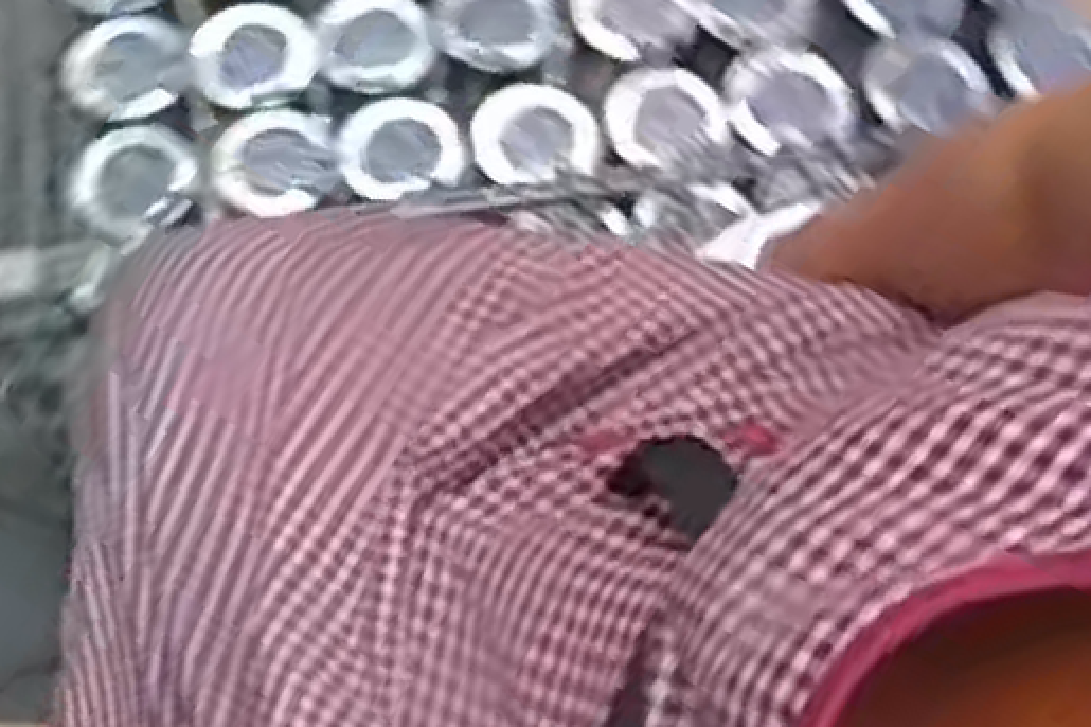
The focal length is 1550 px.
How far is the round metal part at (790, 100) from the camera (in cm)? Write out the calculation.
Edge pixels: (724, 100), (854, 100)
Actual span ≈ 9.6 cm
Span in the image = 854 − 724 = 130 px
Depth = focal length × actual span / span in the image = 1550 × 9.6 / 130 = 114.5 cm
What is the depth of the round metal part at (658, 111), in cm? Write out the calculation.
Edge pixels: (600, 119), (727, 119)
Actual span ≈ 9.4 cm
Span in the image = 727 − 600 = 127 px
Depth = focal length × actual span / span in the image = 1550 × 9.4 / 127 = 114.7 cm
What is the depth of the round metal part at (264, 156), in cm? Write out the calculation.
Edge pixels: (206, 162), (335, 162)
Actual span ≈ 9.7 cm
Span in the image = 335 − 206 = 129 px
Depth = focal length × actual span / span in the image = 1550 × 9.7 / 129 = 116.6 cm
